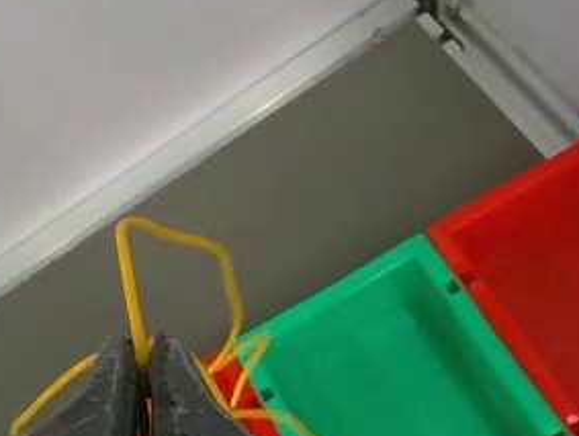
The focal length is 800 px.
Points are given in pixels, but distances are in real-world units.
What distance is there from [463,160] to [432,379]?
5.79 inches

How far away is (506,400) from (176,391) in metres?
0.351

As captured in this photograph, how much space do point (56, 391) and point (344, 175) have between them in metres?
0.246

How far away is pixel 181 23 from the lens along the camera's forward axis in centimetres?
51.2

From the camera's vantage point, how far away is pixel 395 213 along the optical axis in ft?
1.772

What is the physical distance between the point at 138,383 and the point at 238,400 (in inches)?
12.78

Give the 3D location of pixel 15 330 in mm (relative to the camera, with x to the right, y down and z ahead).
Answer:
(-197, 81, 553)

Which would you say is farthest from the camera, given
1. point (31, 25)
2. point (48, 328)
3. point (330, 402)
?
point (48, 328)

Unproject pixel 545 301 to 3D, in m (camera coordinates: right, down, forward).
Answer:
(0.148, 0.050, 0.497)

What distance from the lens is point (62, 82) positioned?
0.490 m

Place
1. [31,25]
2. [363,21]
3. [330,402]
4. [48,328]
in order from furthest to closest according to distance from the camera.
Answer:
1. [363,21]
2. [48,328]
3. [330,402]
4. [31,25]

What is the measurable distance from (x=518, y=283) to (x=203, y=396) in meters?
0.420

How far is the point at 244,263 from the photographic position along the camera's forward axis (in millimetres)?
545

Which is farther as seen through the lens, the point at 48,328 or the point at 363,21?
the point at 363,21

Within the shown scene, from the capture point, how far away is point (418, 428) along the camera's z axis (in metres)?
0.484

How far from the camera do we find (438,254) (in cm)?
44.2

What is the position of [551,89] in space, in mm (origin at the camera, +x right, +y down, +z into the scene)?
(182, -90, 601)

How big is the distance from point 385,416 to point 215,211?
0.180m

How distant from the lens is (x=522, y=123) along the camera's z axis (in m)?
0.552

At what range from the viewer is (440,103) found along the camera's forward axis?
1.855ft

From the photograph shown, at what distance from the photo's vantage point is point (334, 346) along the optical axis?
50.7 centimetres
